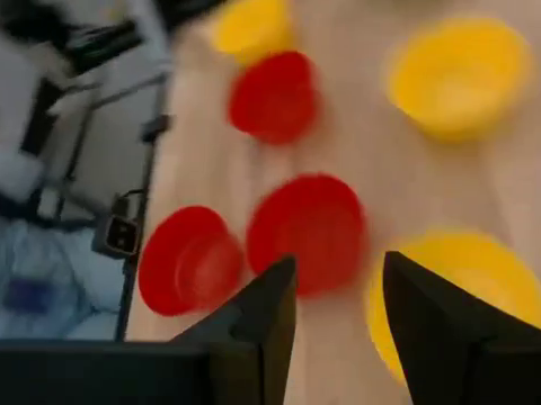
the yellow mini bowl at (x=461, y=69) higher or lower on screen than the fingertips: Higher.
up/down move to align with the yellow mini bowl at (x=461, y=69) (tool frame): 5.5 cm up.
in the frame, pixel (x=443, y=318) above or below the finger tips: Below.
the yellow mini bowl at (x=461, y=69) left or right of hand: Right.
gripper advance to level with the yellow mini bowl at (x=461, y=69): 30.0 cm.
